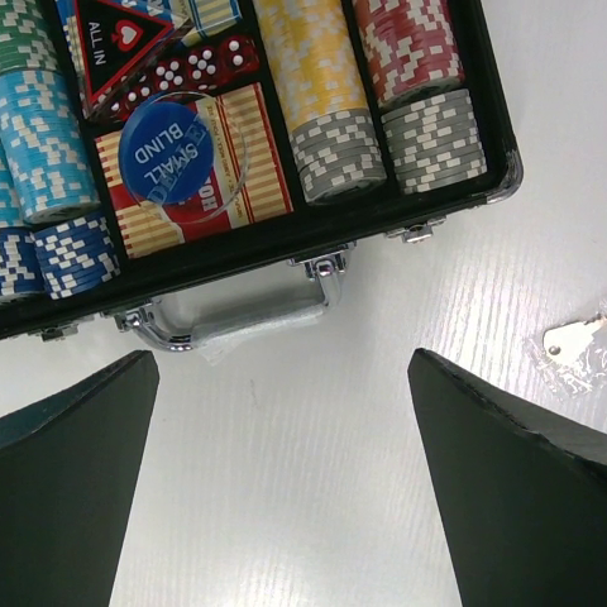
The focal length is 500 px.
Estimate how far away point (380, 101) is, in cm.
22.5
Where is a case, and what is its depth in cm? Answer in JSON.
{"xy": [311, 237], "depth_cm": 23.5}
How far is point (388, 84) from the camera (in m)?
0.21
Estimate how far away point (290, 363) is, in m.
0.28
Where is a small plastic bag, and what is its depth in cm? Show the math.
Pixel: (584, 354)
Endpoints: (571, 321), (605, 386)
Span in the image = sqrt((605 - 571)**2 + (386 - 321)**2) = 73 px
Physical span ~ 3.8 cm
Distance = focal length * physical span / span in the image = 500 * 3.8 / 73 = 26.0 cm
